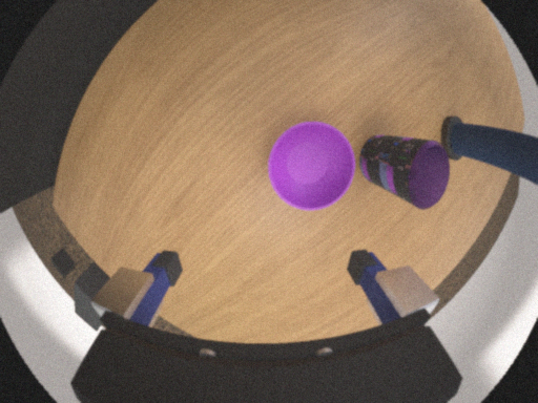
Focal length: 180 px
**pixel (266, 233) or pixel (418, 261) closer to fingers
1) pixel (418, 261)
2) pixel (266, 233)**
2

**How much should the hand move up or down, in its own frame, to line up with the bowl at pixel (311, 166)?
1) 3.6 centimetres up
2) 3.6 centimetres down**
1

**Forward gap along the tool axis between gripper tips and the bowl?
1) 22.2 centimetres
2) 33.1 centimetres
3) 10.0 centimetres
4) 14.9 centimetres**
4

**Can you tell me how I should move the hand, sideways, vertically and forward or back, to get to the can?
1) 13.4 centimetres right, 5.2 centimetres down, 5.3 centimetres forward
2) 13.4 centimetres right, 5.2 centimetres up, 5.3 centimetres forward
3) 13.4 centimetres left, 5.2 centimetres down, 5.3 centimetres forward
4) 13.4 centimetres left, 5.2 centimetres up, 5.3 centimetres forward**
2

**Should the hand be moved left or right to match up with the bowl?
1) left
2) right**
2

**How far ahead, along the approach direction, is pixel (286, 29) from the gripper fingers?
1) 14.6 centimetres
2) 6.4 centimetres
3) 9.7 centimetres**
1

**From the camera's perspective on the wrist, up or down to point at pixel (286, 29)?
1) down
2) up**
2

